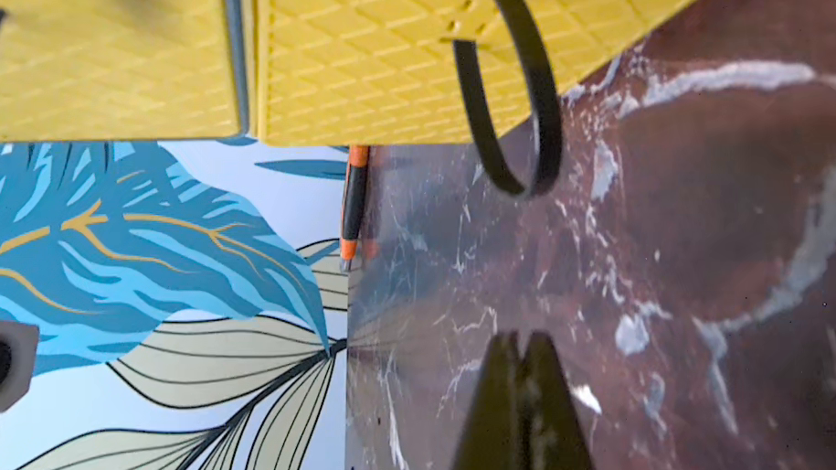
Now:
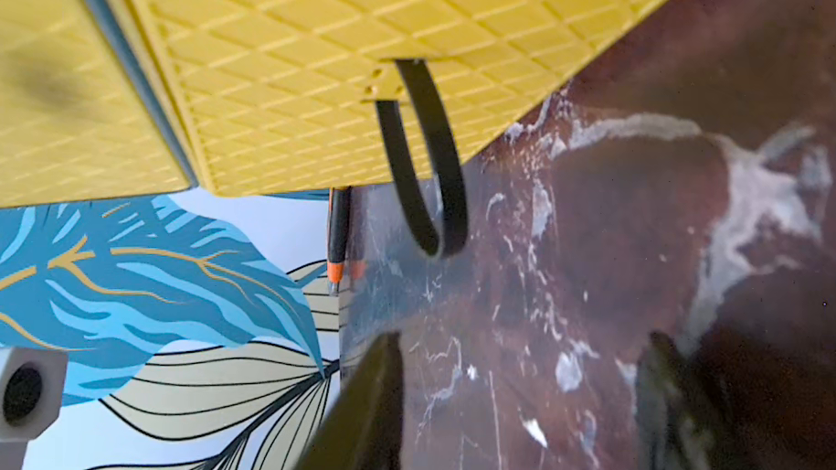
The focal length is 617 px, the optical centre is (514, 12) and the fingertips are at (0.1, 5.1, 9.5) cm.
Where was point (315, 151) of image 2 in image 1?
[376, 98]
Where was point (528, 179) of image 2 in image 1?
[589, 141]
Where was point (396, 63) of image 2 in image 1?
out of view
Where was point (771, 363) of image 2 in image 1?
out of view
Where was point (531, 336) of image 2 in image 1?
[585, 301]
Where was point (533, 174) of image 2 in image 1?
[595, 135]
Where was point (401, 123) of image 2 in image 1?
[478, 66]
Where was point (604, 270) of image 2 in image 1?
[682, 227]
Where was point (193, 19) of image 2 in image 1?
out of view
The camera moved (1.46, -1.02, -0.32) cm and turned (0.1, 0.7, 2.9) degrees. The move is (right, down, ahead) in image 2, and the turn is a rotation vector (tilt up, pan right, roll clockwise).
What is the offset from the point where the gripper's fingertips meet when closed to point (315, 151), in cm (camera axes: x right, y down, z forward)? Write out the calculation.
Same point in image 1: (376, 98)
Lens distortion: small
Without the rotation = (376, 98) rotated by (-0.1, -0.7, -2.9) degrees = (373, 106)
Parallax in x = 373 − 315 = 58 px
Pixels from centre = 373 − 514 = -141 px
Depth = (focal length × move right − pixels from centre × move ahead) / parallax = (617 × 1.46 − (-141) × (-0.32)) / 58 = (900.82 − 45.12) / 58 = 855.7 / 58 = 14.8 cm
Right of the camera ≈ -4.8 cm
Down from the camera ≈ 3.1 cm
From the fingertips = (right, down, depth) − fingertips = (-4.8, 3.1, 14.8) − (0.1, 5.1, 9.5) = (-4.9, -2.0, 5.3) cm
Would the fingertips close on that exact spot? no
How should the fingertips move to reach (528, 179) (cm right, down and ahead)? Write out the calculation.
Same point in image 1: (589, 141)
Lens distortion: small
Without the rotation = (589, 141) rotated by (-0.1, -0.7, -2.9) degrees = (588, 138)
Parallax in x = 588 − 528 = 60 px
Pixels from centre = 588 − 514 = 74 px
Depth = (focal length × move right − pixels from centre × move ahead) / parallax = (617 × 1.46 − 74 × (-0.32)) / 60 = (900.82 − (-23.68)) / 60 = 924.5 / 60 = 15.4 cm
Right of the camera ≈ 0.4 cm
Down from the camera ≈ 3.9 cm
From the fingertips = (right, down, depth) − fingertips = (0.4, 3.9, 15.4) − (0.1, 5.1, 9.5) = (0.3, -1.2, 5.9) cm
Would the fingertips close on that exact spot? no
